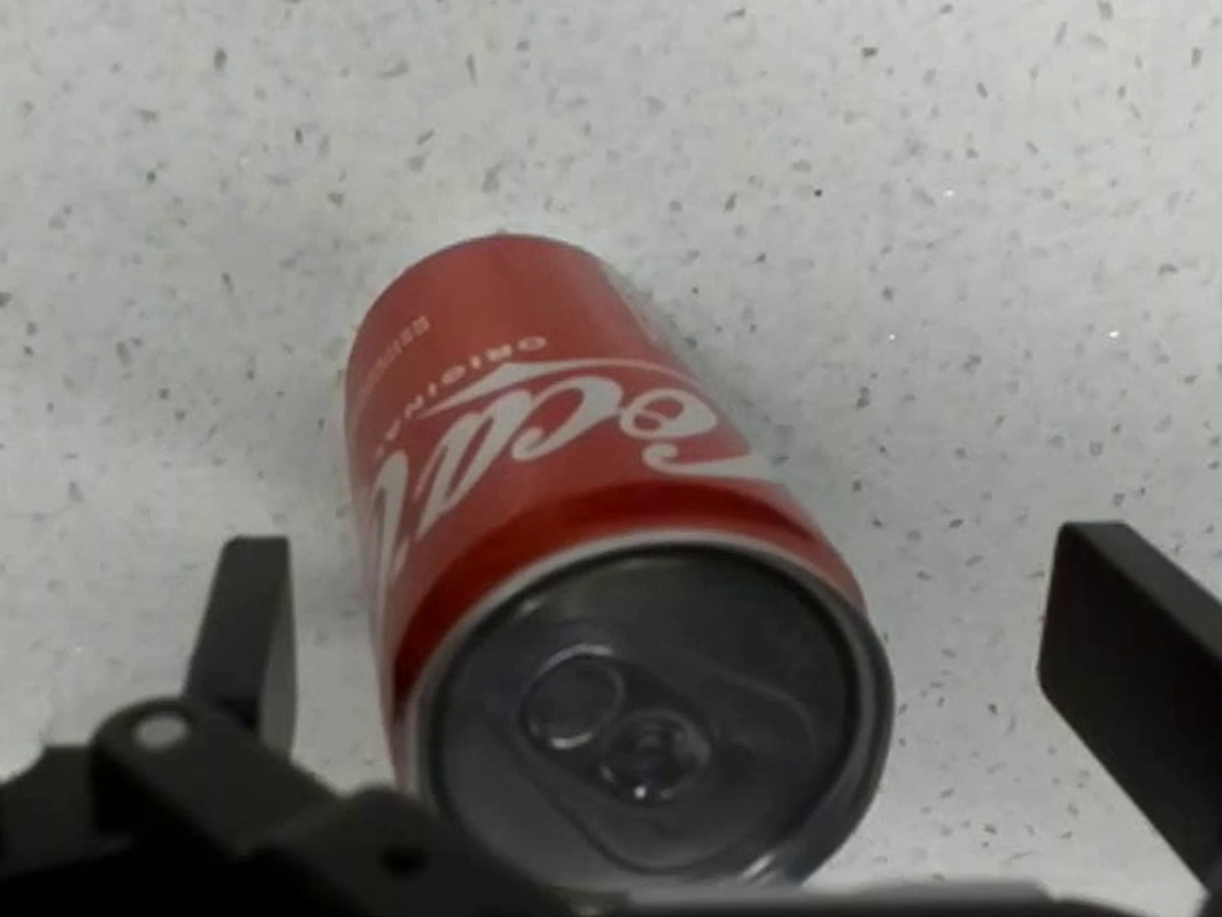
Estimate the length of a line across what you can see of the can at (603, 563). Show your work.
True span ~ 5.2 cm
Opposite edges: (372, 595), (823, 533)
Apparent span = sqrt((823 - 372)**2 + (595 - 533)**2) = 455 px
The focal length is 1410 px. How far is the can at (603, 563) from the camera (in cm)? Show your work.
Distance = focal length * true span / apparent span = 1410 * 5.2 / 455 = 16.1 cm
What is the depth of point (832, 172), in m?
0.238
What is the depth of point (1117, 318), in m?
0.252
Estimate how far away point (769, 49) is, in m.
0.228
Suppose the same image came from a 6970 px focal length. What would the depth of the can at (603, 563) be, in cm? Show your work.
Distance = focal length * true span / apparent span = 6970 * 5.2 / 455 = 79.7 cm
